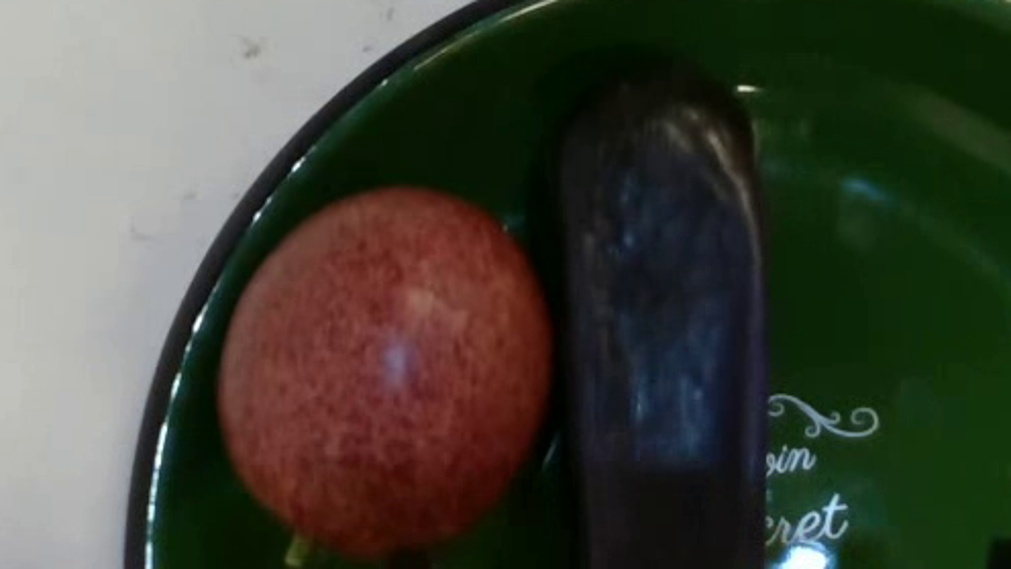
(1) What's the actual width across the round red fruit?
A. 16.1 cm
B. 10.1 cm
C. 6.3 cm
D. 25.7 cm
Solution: C. 6.3 cm
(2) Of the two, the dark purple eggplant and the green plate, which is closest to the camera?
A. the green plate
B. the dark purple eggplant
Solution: B. the dark purple eggplant
